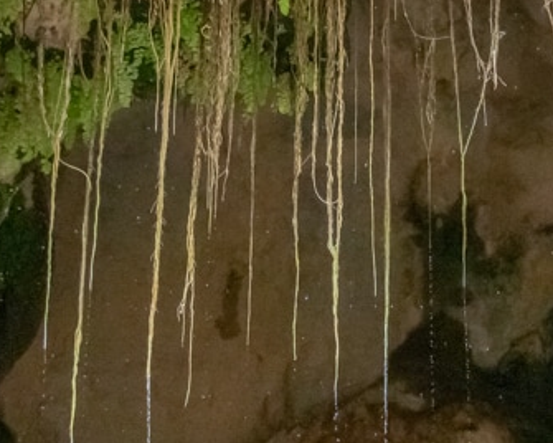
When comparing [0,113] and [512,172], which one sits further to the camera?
[512,172]

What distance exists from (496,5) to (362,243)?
320 centimetres

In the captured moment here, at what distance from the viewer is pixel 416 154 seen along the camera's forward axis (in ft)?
21.3

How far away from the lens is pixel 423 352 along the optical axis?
254 inches

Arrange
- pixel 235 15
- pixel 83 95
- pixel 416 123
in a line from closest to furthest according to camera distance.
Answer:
pixel 235 15 → pixel 83 95 → pixel 416 123

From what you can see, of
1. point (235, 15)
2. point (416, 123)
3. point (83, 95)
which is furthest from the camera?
point (416, 123)

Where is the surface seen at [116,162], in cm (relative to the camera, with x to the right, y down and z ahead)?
(-89, -34, 645)

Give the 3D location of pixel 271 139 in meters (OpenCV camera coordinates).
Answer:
(-0.03, -0.46, 6.37)

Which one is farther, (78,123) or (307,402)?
(307,402)

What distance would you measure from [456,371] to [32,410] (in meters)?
2.39

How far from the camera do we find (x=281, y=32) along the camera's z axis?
14.8 ft

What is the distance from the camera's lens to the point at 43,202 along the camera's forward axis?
658 cm

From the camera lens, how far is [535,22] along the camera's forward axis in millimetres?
6178

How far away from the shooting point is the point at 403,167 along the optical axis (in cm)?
650

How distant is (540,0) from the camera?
6070mm

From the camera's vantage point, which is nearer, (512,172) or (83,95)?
(83,95)

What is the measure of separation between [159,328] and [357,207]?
131cm

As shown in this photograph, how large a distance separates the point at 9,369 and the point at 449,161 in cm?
276

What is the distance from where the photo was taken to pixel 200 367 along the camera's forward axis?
21.5 feet

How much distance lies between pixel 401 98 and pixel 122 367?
7.16 ft

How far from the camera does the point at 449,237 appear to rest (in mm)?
6538

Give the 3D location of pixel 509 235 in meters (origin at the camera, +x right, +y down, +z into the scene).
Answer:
(1.35, 0.08, 6.45)

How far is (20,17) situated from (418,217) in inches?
131
